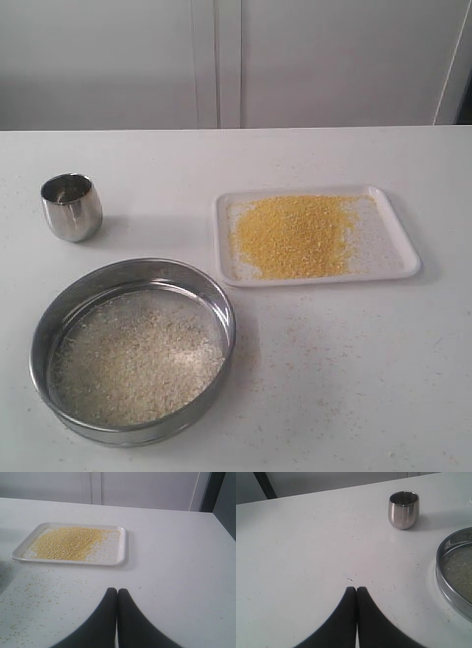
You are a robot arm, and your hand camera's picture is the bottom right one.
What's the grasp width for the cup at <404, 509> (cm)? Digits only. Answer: 7.3
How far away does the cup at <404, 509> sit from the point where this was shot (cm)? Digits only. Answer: 42.0
